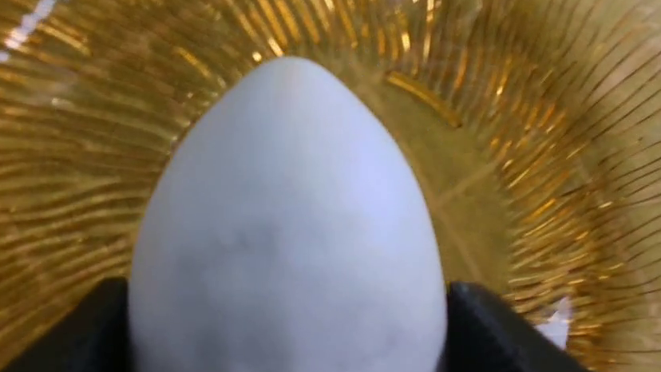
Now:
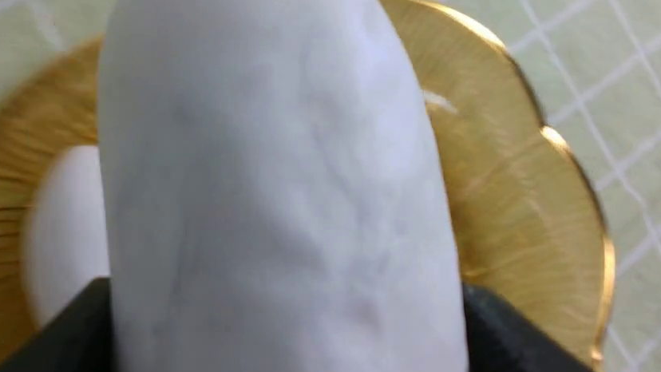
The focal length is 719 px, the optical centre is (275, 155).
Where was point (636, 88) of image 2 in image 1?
out of view
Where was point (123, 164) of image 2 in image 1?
moved
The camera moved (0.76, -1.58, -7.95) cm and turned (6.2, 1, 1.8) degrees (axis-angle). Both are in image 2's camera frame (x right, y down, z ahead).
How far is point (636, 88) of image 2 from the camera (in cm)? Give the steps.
Same point in image 1: out of view, so can't triangulate
Depth by eye ≈ 36.4 cm
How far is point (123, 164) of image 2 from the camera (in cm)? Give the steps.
Same point in image 1: it moved, so can't triangulate
Depth by eye ≈ 10.3 cm
